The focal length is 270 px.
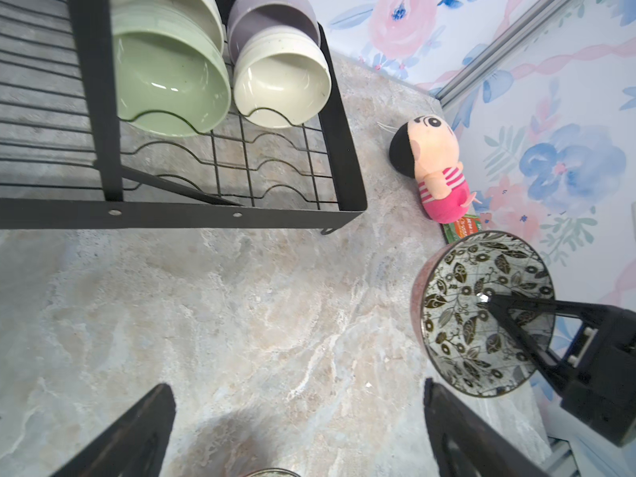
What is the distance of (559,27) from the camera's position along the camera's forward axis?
54.2 cm

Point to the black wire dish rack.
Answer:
(344, 136)

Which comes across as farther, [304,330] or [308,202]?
[308,202]

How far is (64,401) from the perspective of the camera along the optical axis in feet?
0.62

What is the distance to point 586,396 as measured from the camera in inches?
6.93

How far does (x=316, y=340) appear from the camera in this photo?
1.034ft

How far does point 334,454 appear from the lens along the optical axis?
0.29 metres

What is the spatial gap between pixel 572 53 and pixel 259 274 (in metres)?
0.68

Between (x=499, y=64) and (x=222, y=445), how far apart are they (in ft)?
2.69

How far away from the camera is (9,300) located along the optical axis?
0.19 m

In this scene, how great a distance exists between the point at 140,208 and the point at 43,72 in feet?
0.62

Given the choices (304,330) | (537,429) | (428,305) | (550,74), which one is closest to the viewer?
(428,305)

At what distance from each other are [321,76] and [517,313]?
0.31 m

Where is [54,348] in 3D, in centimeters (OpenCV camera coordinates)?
(-20.8, 8.1, 19.5)

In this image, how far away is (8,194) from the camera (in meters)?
0.21

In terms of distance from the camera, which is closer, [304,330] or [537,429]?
[304,330]

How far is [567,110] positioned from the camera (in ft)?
1.74

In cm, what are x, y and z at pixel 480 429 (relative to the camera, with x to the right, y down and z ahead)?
(4.3, 4.8, 7.4)
